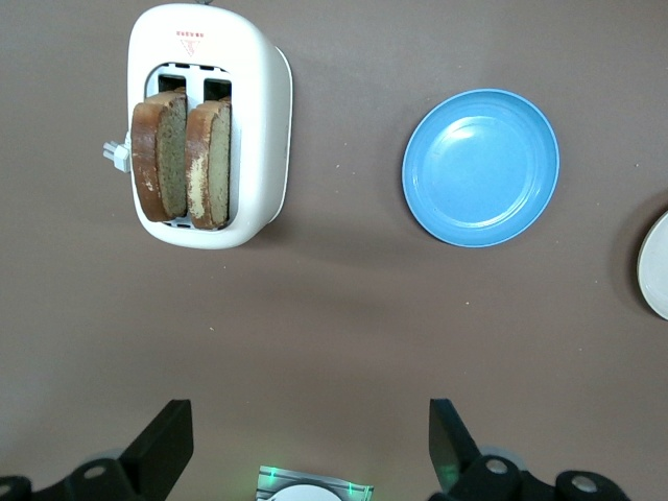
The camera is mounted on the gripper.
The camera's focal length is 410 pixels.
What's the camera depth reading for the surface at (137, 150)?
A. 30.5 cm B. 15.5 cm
A.
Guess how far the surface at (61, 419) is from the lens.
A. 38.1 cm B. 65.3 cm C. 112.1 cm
B.
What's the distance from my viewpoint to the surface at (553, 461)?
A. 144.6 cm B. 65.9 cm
B.
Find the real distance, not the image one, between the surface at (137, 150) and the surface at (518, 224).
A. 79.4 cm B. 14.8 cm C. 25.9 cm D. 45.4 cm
D.
